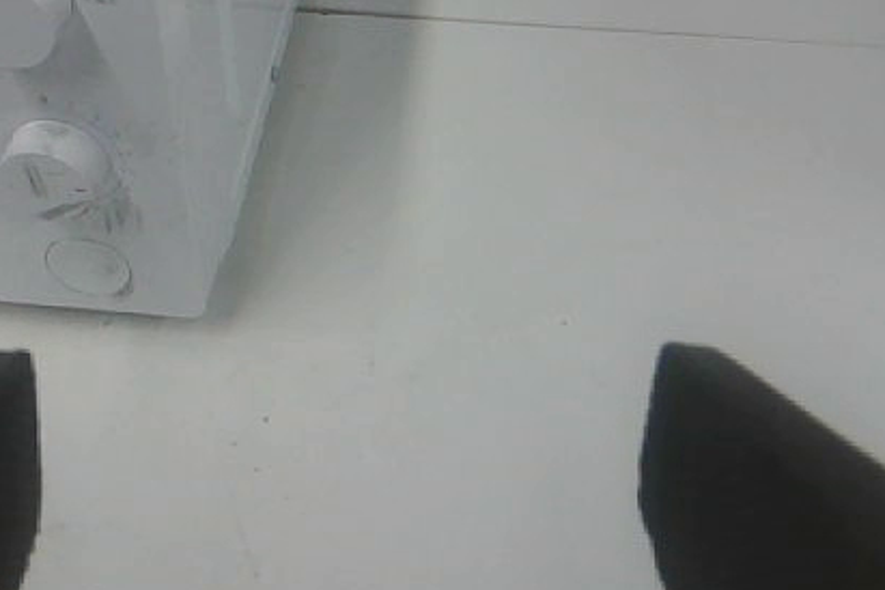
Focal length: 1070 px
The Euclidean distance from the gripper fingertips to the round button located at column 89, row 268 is 34 centimeters.
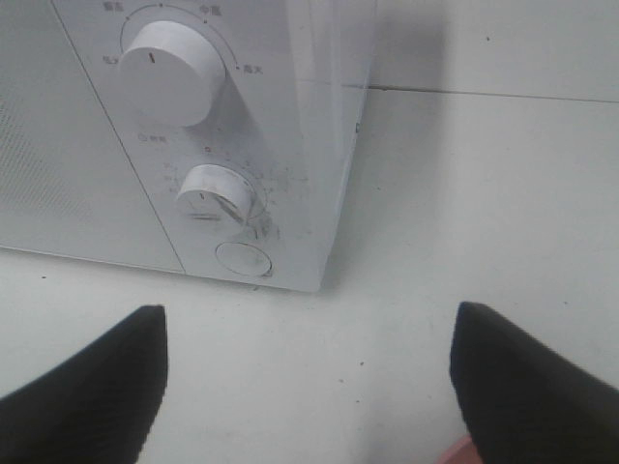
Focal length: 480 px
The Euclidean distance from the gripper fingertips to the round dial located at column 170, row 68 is 11 centimeters.
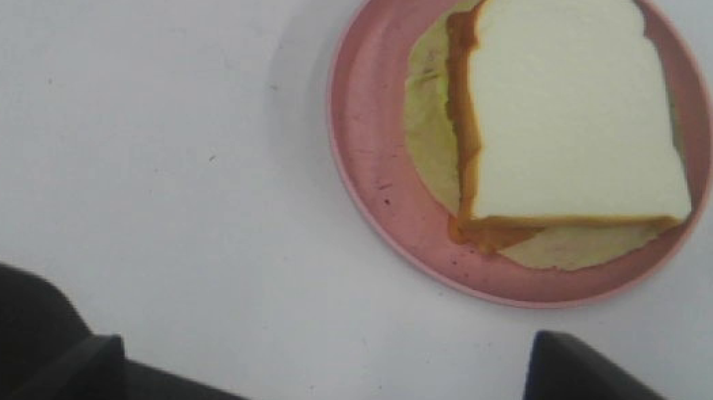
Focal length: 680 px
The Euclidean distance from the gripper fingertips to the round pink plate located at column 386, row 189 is 25 centimeters.
